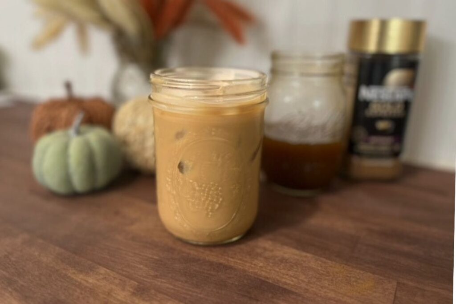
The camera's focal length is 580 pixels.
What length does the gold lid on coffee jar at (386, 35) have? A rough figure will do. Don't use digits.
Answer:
Seven centimetres.
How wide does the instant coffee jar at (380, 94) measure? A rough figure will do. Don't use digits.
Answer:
Six centimetres.
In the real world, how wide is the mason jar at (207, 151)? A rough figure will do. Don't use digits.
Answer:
Eight centimetres.
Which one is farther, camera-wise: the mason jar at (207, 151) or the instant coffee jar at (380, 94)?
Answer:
The instant coffee jar.
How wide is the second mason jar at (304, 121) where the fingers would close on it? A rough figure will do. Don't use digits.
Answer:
Seven centimetres.
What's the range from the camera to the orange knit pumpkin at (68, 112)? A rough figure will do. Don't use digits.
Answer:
Fifty-seven centimetres.
